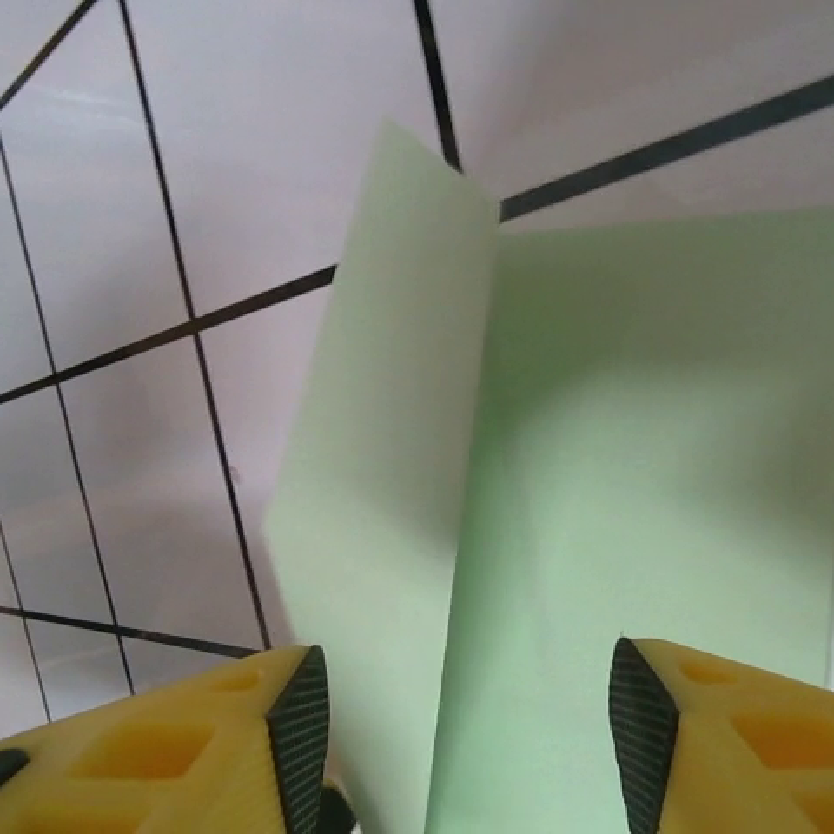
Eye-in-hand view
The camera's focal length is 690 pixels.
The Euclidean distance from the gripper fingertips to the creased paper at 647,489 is 2in.
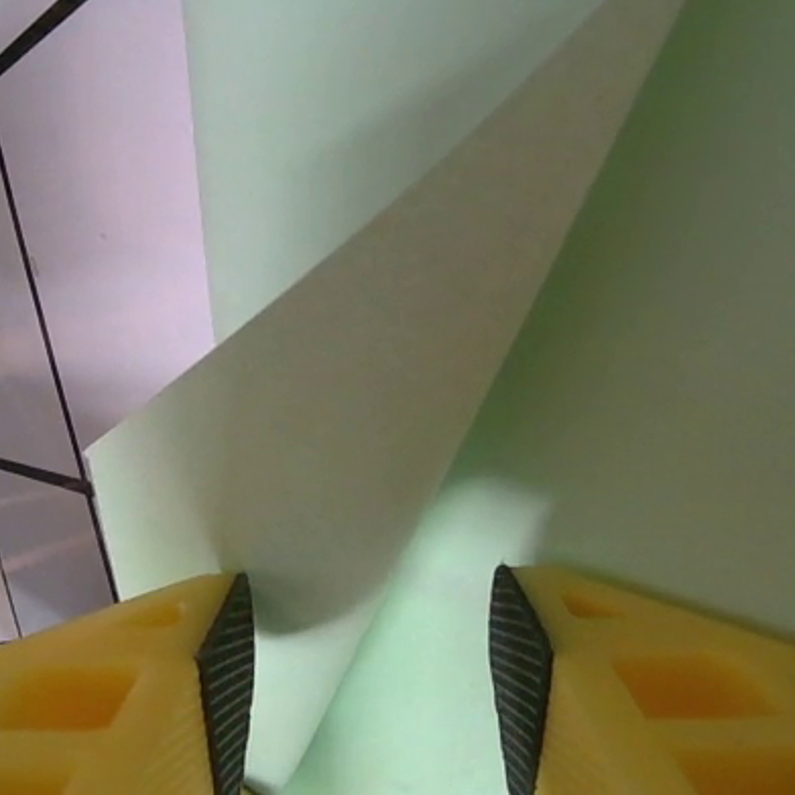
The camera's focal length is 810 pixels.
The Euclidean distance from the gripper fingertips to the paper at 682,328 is 2in.
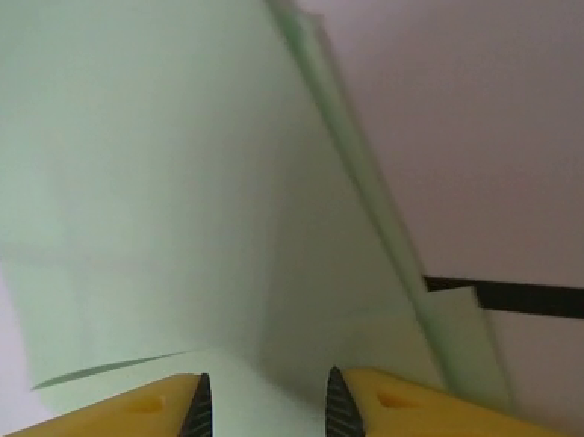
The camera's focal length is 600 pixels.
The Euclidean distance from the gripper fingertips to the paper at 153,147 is 2in.
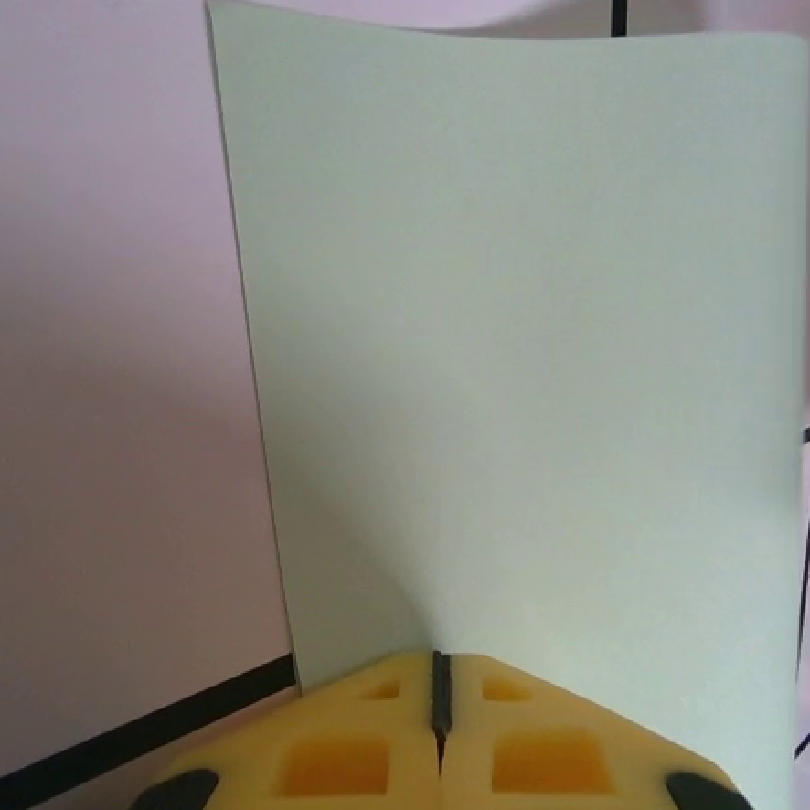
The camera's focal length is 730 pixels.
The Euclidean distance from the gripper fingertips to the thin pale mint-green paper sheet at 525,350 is 2in.
